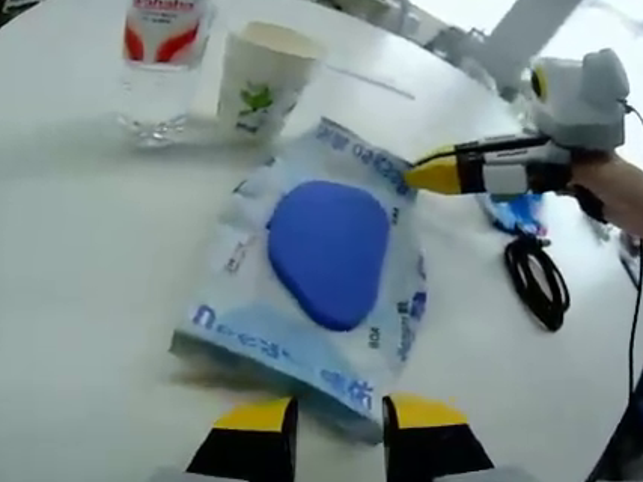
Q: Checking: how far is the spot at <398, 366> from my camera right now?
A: 6.4 inches
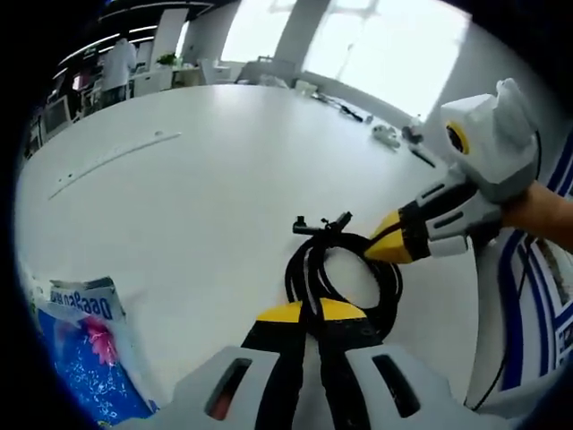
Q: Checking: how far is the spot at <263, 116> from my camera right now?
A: 16.6 inches
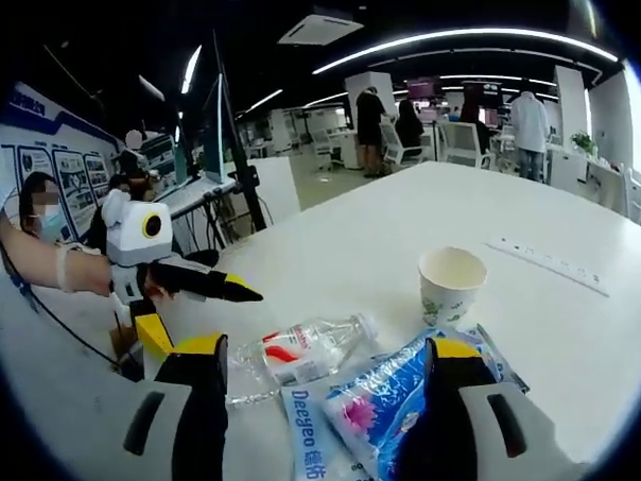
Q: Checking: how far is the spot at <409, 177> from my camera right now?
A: 28.8 inches
